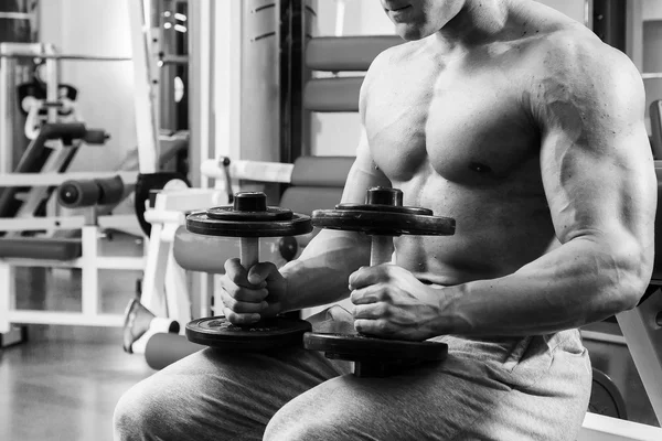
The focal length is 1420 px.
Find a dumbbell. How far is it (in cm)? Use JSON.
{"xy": [381, 232], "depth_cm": 223.1}
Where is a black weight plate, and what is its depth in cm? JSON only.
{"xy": [373, 347], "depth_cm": 216.9}
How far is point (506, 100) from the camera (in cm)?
239.0
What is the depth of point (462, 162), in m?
2.441
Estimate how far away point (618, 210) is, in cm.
224.8
